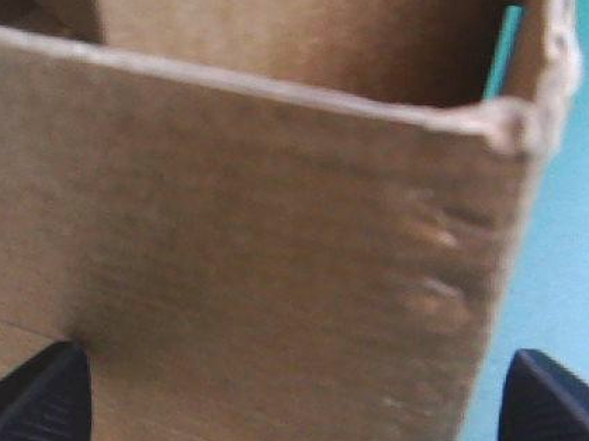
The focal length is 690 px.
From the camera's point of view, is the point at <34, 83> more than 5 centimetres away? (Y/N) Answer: Y.
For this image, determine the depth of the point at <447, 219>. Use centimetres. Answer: Depth: 7.4 centimetres.
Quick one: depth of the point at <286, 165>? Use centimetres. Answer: About 7.5 centimetres from the camera.
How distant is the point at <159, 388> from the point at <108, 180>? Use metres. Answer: roughly 0.052 metres
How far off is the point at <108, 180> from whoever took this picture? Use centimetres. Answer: 8.8 centimetres.
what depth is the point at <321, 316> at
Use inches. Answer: 3.7 inches or so.
